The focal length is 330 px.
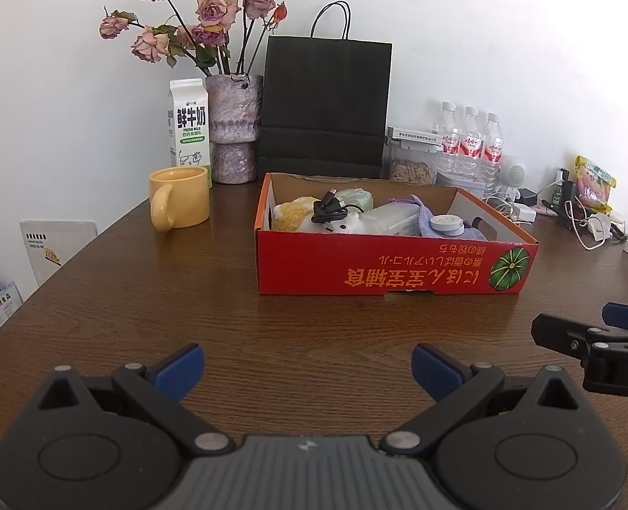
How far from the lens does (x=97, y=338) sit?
240 millimetres

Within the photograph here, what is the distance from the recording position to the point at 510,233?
378 millimetres

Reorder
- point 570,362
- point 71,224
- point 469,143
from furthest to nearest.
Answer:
point 71,224
point 469,143
point 570,362

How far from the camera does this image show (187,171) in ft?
1.633

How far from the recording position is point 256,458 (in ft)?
0.173

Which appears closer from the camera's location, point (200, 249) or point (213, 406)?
point (213, 406)

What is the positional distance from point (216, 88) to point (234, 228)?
32.3cm

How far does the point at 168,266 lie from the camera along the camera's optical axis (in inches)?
14.23

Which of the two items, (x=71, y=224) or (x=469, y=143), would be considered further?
(x=71, y=224)

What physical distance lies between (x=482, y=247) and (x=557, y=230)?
0.500 m

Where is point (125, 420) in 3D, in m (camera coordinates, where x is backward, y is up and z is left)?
(-0.058, -0.037, 0.042)

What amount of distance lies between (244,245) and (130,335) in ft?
0.665

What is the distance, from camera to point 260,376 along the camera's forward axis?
9.02 inches

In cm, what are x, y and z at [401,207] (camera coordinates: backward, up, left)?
(-40.4, 6.0, -11.1)

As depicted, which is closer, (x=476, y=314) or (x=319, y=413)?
(x=319, y=413)

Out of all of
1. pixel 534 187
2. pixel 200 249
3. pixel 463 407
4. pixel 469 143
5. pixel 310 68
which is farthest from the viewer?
pixel 534 187

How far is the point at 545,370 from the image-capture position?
0.253 feet

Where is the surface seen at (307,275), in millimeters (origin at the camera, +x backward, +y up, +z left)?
(-314, -20, 7)

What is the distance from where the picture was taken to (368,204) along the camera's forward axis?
465 mm

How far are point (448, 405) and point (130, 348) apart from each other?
25.7 centimetres

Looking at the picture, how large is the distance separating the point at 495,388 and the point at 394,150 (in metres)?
0.625

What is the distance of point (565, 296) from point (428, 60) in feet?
1.927

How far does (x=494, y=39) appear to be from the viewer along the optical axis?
23.15 inches
